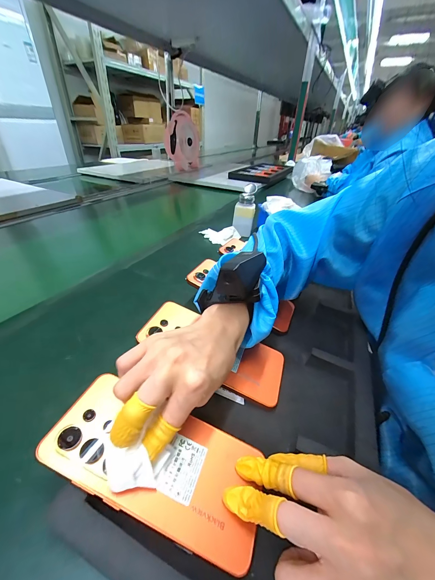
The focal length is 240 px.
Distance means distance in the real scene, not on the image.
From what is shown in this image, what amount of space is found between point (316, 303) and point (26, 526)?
404 mm

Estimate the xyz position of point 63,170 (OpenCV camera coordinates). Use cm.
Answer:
(-88.7, -68.5, 138.3)

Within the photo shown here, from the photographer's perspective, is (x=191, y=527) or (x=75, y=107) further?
(x=75, y=107)

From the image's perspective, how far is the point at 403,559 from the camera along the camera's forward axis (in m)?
0.133

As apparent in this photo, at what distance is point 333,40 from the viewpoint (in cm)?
161.7

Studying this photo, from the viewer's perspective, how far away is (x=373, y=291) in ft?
0.985

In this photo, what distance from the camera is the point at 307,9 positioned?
0.944 meters

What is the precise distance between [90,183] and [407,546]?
4.666 feet

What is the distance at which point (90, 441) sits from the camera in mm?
187

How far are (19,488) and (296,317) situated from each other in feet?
1.173

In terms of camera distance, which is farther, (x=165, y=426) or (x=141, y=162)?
(x=141, y=162)

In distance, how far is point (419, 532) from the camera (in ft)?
0.465

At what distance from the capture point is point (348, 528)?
0.137m

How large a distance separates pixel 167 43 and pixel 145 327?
4.830ft

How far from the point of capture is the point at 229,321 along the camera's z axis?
24.7 centimetres

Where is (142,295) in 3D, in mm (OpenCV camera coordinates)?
(-126, 9, 403)

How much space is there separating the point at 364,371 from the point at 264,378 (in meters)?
0.120

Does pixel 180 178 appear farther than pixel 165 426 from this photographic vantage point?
Yes

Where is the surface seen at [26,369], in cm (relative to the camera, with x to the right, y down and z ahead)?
(-22.3, 9.3, 28.1)

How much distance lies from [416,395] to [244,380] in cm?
15.3

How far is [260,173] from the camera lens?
1.139 meters

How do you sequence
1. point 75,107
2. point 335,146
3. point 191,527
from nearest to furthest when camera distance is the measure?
1. point 191,527
2. point 335,146
3. point 75,107

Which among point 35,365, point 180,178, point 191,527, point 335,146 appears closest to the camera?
point 191,527
